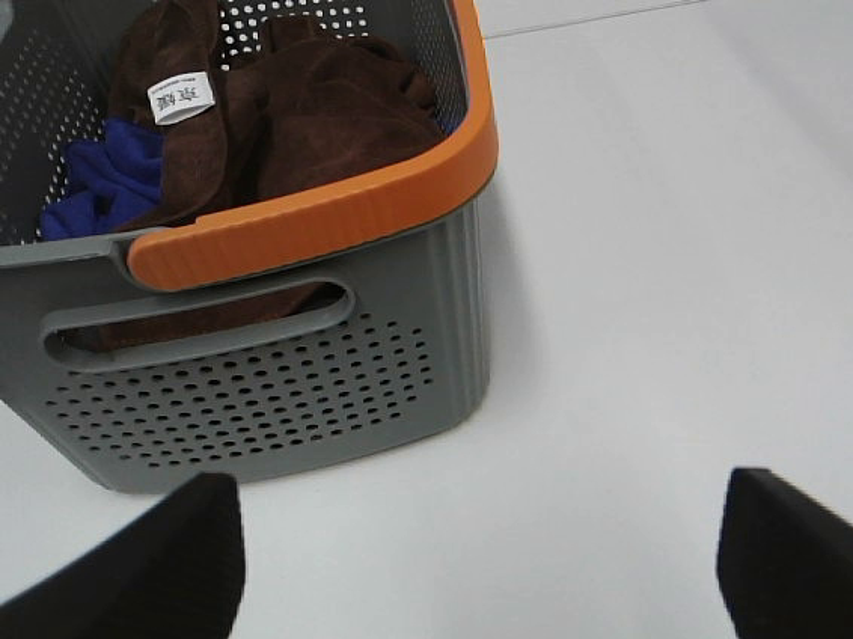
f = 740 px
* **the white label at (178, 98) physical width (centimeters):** 3.4
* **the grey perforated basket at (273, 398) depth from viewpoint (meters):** 0.347
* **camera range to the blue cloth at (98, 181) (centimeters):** 45.6
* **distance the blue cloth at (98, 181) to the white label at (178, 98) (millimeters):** 87
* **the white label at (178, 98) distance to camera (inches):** 16.3
